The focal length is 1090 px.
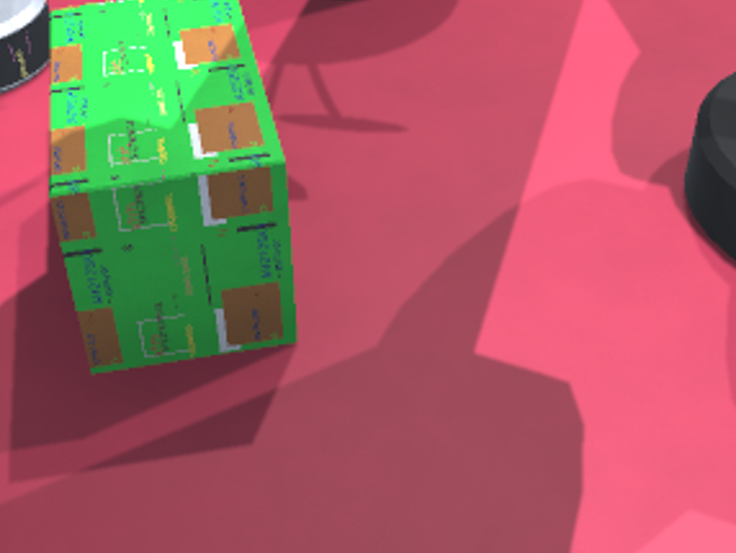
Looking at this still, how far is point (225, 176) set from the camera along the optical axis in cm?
33.1

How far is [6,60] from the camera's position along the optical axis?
50.3 cm

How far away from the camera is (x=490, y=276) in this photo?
1.350ft

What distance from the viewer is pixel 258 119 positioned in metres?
0.35

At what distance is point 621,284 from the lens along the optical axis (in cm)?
40.8

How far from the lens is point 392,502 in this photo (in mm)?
334

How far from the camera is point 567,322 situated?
0.39 metres
